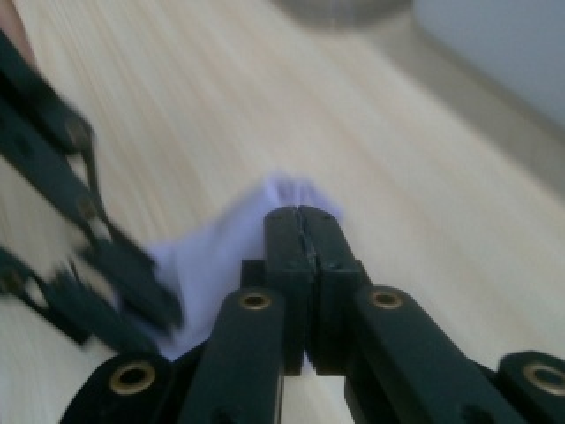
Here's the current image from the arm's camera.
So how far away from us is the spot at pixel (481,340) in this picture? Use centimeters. 14.4 centimeters.
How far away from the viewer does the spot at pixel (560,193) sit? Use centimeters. 17.4 centimeters or so.
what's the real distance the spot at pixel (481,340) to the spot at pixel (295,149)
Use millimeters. Best guess: 113 millimeters.
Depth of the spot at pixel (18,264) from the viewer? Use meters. It's about 0.099 meters away.
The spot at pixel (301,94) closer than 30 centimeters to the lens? yes
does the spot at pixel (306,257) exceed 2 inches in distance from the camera yes
